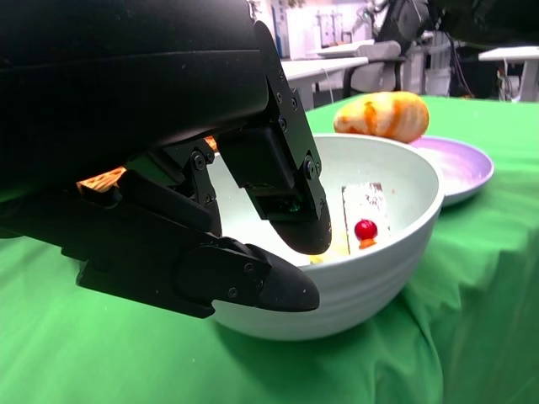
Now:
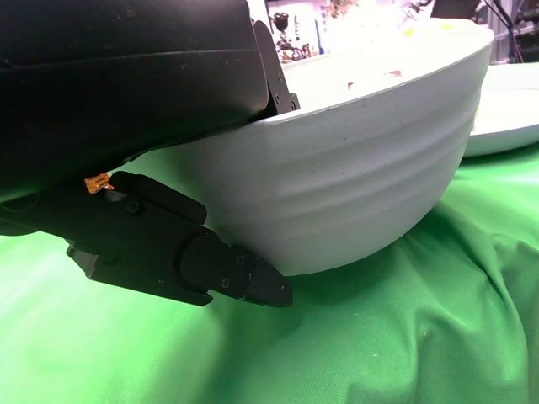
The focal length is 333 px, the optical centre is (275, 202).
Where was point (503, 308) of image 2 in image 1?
[429, 353]
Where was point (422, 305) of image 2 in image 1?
[379, 358]
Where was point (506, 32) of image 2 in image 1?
[448, 43]
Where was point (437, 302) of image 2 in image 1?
[387, 352]
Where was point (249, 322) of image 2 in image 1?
[254, 370]
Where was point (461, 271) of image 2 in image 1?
[403, 325]
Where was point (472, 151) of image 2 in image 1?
hidden
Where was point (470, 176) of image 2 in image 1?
hidden
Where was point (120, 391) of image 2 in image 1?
out of view
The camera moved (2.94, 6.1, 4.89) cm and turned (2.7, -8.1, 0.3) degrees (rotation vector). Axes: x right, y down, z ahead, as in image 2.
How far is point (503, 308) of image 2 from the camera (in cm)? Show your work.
Same point in image 1: (429, 353)
Lens distortion: small
With the camera's turn undone = (429, 353) rotated by (-2.7, 8.1, -0.3) degrees = (496, 385)
Parallax in y = 385 - 308 = 77 px
Pixels from centre = 385 - 202 = 183 px
Depth = (focal length · move down - pixels from centre · move ahead) / parallax = (333 · 6.1 - 183 · 4.89) / 77 = (2031.3 - 894.87) / 77 = 1136.43 / 77 = 14.8 cm
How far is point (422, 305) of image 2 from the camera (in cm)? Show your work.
Same point in image 1: (379, 358)
Lens distortion: small
With the camera's turn undone = (379, 358) rotated by (-2.7, 8.1, -0.3) degrees = (438, 387)
Parallax in y = 387 - 305 = 82 px
Pixels from centre = 387 - 202 = 185 px
Depth = (focal length · move down - pixels from centre · move ahead) / parallax = (333 · 6.1 - 185 · 4.89) / 82 = (2031.3 - 904.65) / 82 = 1126.65 / 82 = 13.7 cm
